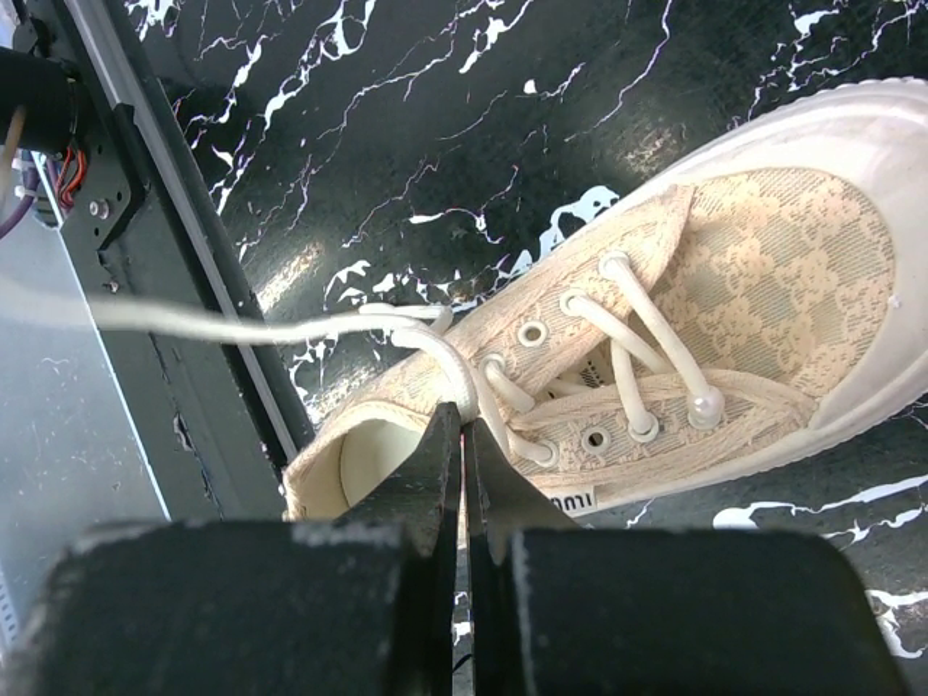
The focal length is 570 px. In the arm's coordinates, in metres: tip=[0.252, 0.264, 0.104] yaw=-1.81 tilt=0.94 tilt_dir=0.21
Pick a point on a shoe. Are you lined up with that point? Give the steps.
Shoe: pixel (730, 325)
Going straight down, the gripper lands at: (504, 415)
Offset right in the image ~ 0.058 m
Offset up in the image ~ 0.025 m
Image right, in the arm's axes = (cos(yaw), sin(yaw)) = (cos(-1.81), sin(-1.81)) = (-0.237, -0.972)
Image up, in the arm's axes = (-sin(yaw), cos(yaw)) = (0.972, -0.237)
Move = offset right * image right + offset up * image up = 0.058 * (-0.237, -0.972) + 0.025 * (0.972, -0.237) = (0.011, -0.062) m
Goal = tip + move = (0.252, 0.264) + (0.011, -0.062) = (0.263, 0.202) m
Distance to move = sqrt(0.011**2 + (-0.062)**2) = 0.063 m
Lined up (within 0.02 m)? 0.063 >= 0.02, so no
